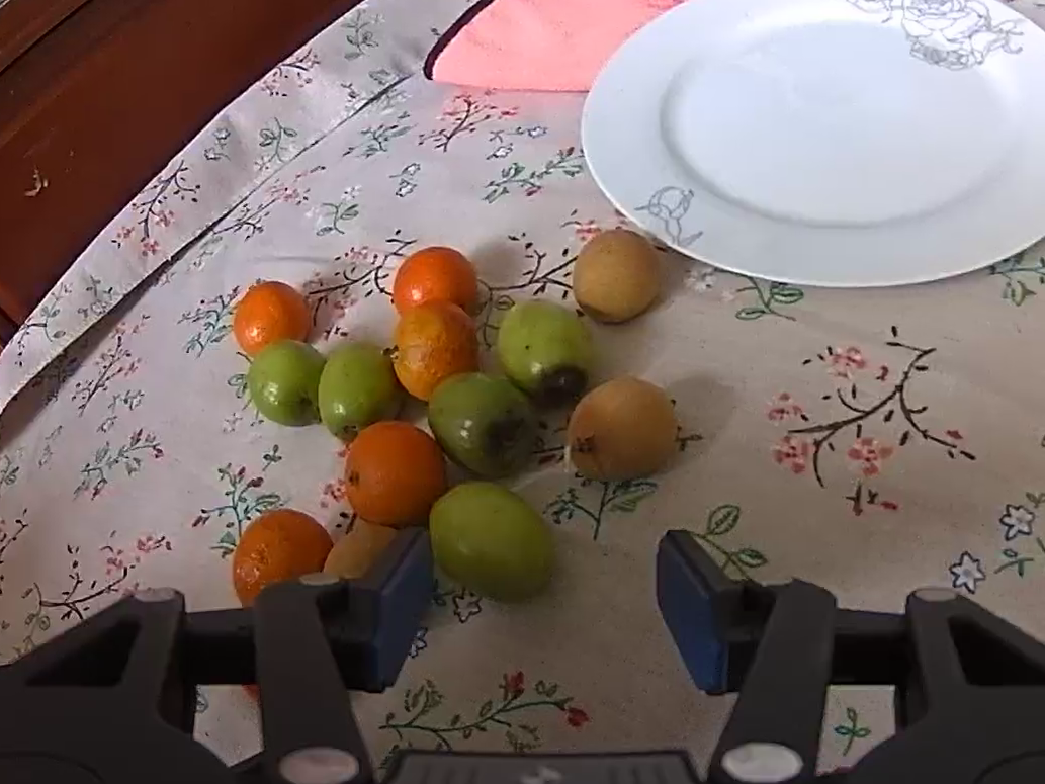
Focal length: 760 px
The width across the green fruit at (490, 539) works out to 3.4 cm.
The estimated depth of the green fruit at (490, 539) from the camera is 18.0 cm.
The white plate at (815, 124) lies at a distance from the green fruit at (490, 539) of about 19.6 cm.
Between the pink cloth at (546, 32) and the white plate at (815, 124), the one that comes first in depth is the white plate.
